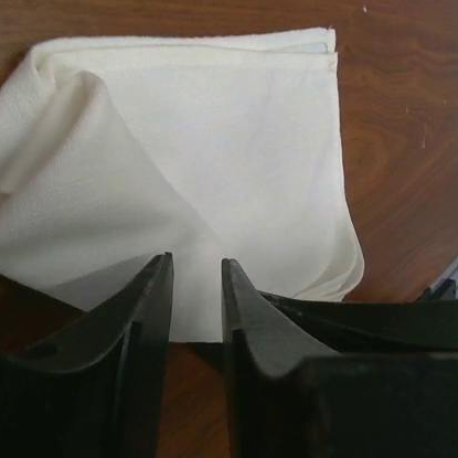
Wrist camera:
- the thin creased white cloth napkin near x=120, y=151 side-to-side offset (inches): left: 1.1
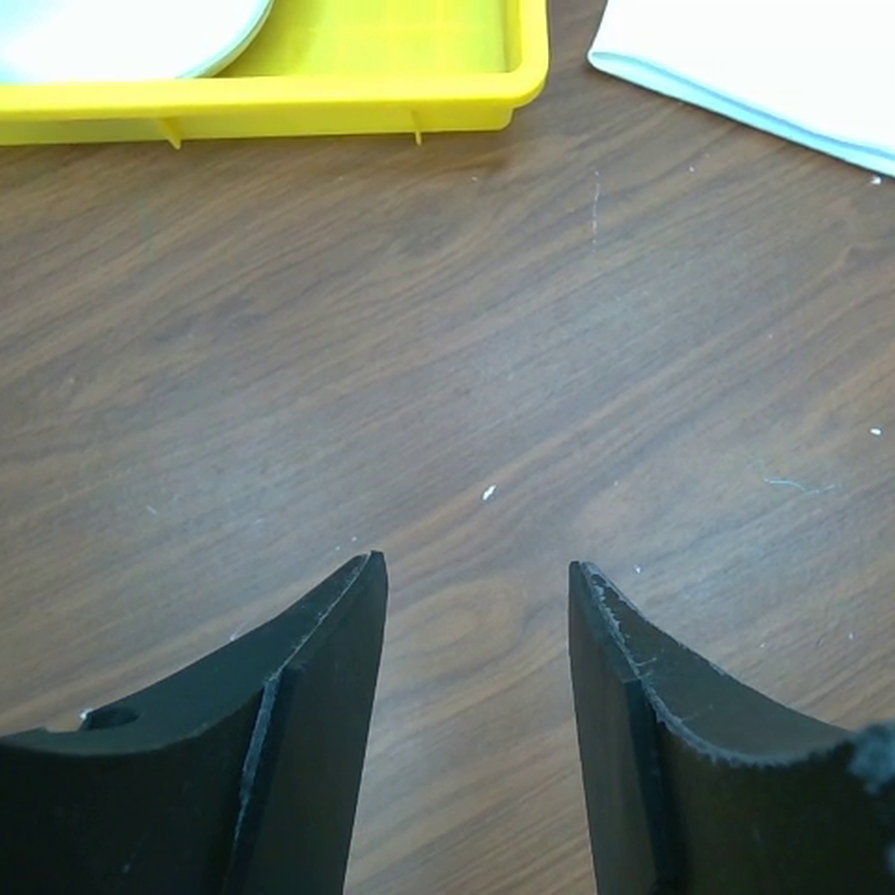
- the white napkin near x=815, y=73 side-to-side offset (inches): right: 6.8
